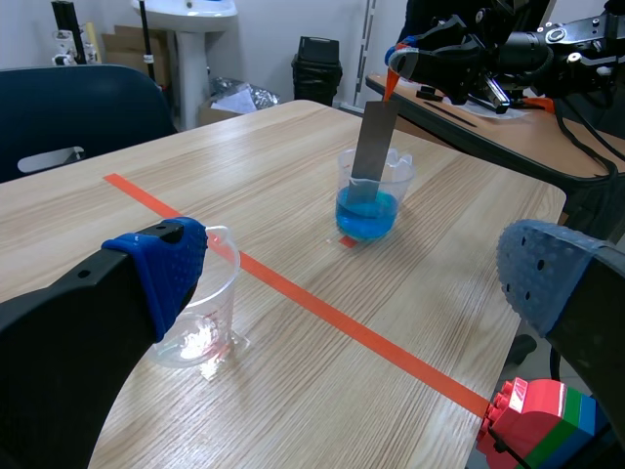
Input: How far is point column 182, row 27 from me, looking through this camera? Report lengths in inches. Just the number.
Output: 83.8
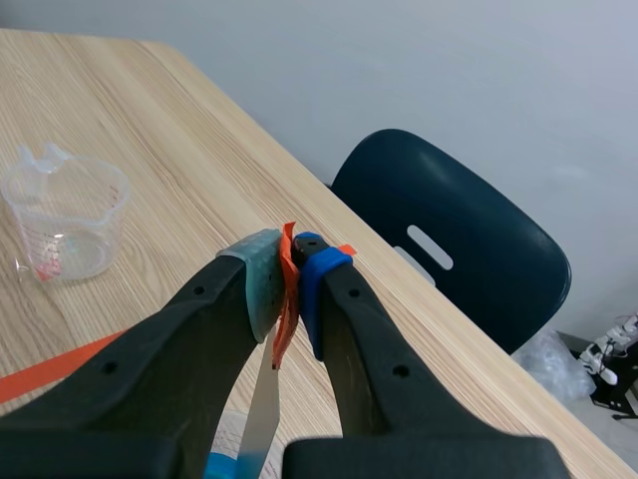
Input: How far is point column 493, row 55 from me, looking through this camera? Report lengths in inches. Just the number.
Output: 37.9
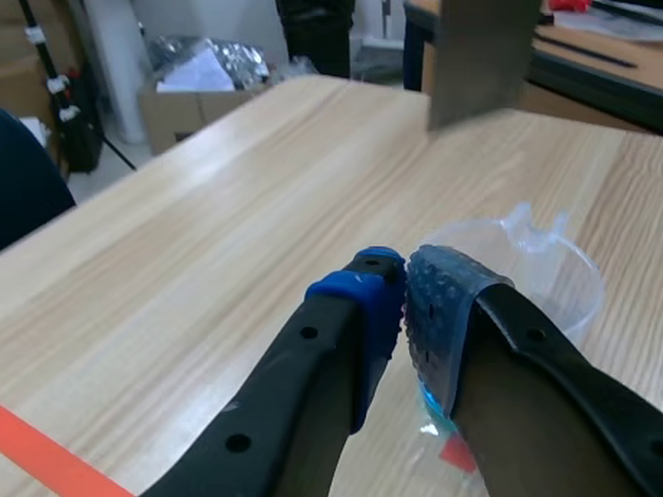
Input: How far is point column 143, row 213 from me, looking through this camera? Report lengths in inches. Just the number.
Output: 19.6
